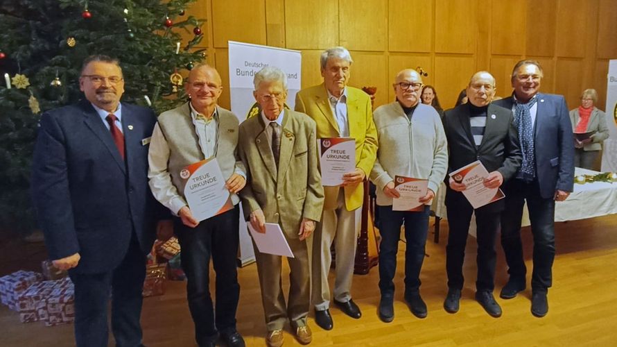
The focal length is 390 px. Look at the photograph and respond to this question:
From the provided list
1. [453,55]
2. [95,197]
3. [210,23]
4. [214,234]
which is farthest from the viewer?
[453,55]

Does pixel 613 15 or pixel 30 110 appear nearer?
pixel 30 110

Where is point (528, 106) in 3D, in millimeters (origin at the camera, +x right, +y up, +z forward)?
(1447, 440, 2549)

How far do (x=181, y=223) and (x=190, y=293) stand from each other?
40cm

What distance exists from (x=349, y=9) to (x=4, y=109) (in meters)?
4.07

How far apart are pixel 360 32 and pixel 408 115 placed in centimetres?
329

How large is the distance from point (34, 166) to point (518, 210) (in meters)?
2.85

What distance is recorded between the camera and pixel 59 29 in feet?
8.70

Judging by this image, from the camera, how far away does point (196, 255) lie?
204cm

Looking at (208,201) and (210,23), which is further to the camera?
(210,23)

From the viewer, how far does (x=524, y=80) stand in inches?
98.4

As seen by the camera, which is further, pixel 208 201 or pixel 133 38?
pixel 133 38

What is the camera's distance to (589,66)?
6.82m

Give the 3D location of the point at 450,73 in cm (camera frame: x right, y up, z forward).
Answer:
(215, 151, 587)

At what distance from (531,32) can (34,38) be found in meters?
6.71

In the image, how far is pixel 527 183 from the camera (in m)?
2.59

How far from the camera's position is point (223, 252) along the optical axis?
212 cm

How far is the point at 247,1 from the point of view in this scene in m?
4.67

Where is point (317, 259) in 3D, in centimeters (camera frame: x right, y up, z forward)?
(5, -54, 243)

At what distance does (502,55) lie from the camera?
20.1ft

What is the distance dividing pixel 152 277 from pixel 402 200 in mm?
2004

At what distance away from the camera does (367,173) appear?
7.71 feet

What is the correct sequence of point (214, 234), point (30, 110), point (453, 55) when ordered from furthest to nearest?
point (453, 55), point (30, 110), point (214, 234)
